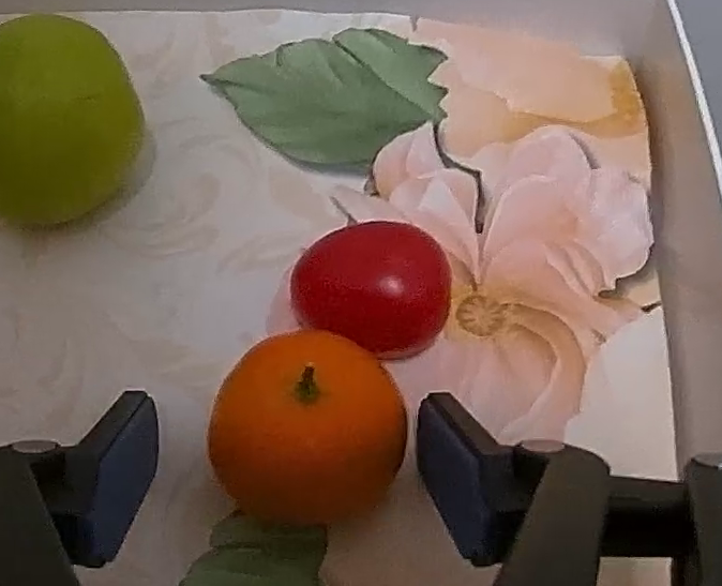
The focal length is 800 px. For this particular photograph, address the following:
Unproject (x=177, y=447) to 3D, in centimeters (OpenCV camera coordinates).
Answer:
(-3.9, 3.4, 16.8)

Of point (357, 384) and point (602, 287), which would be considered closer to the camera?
point (357, 384)

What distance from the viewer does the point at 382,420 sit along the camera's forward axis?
14.7 cm

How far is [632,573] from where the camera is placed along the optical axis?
0.139 metres

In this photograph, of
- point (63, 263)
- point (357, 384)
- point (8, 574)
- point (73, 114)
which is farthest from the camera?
point (63, 263)

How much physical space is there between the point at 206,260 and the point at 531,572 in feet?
0.460

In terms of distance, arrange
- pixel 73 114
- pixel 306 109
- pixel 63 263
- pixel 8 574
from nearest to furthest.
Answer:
1. pixel 8 574
2. pixel 73 114
3. pixel 63 263
4. pixel 306 109

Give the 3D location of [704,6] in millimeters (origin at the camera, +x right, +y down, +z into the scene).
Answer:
(145, -115, 295)

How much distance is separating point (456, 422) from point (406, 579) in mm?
47

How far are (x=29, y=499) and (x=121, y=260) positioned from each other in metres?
0.121

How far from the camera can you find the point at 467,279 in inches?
7.64

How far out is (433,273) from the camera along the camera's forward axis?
169 millimetres

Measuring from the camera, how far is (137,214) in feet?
0.669

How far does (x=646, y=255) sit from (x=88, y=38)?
0.150 m

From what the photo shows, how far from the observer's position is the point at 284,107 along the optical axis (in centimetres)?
22.3

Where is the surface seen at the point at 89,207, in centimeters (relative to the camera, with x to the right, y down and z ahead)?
(-6.7, -2.1, 19.0)

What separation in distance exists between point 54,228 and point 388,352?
96mm

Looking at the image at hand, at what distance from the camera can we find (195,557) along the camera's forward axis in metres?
0.154

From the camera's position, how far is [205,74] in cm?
22.9

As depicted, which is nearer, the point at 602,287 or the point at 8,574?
the point at 8,574

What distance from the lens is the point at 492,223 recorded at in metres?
0.204

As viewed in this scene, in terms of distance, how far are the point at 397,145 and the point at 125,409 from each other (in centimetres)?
12.2

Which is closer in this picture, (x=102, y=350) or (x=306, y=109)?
(x=102, y=350)
